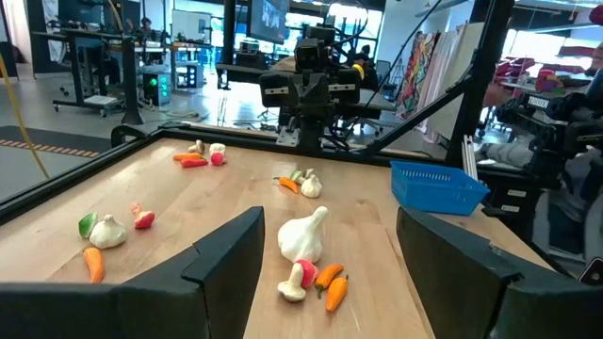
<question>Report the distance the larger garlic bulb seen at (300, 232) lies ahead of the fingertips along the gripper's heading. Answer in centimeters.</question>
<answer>21.5 centimeters</answer>
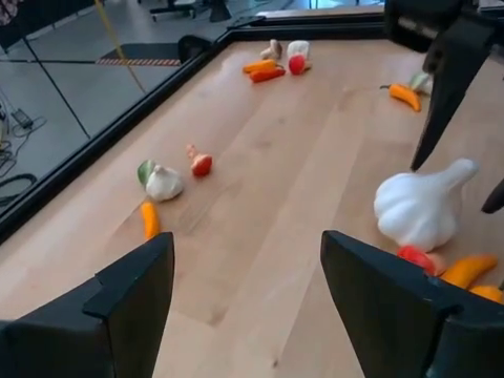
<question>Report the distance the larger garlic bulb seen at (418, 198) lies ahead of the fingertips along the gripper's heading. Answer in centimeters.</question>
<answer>12.1 centimeters</answer>
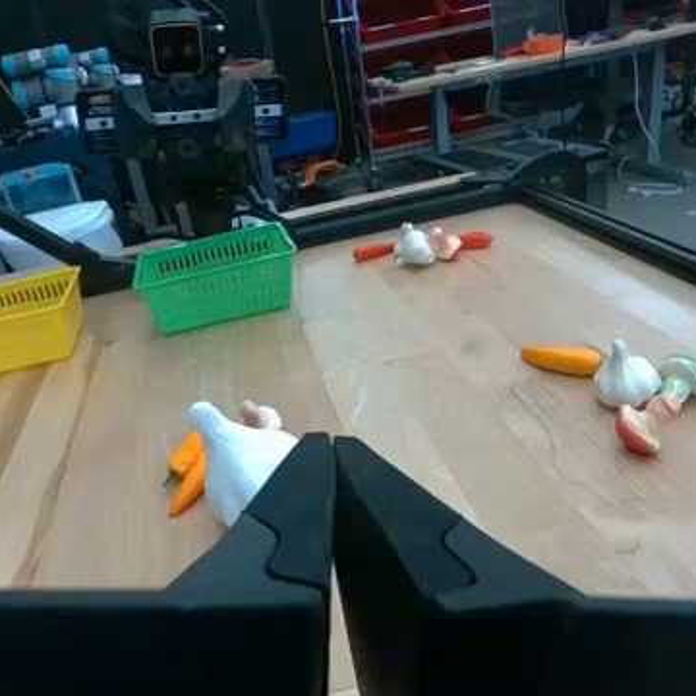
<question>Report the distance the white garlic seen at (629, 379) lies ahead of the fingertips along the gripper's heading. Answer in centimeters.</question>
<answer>23.2 centimeters</answer>
